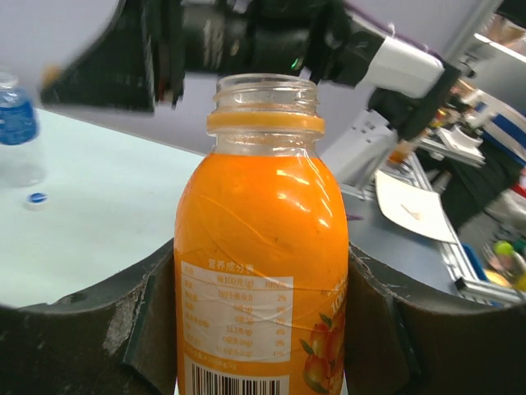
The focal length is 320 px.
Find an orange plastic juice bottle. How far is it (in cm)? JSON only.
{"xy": [261, 240], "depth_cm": 8.6}
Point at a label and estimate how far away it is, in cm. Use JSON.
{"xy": [17, 119], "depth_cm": 47.9}
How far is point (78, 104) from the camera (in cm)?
23.9
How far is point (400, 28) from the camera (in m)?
0.627
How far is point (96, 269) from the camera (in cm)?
50.0
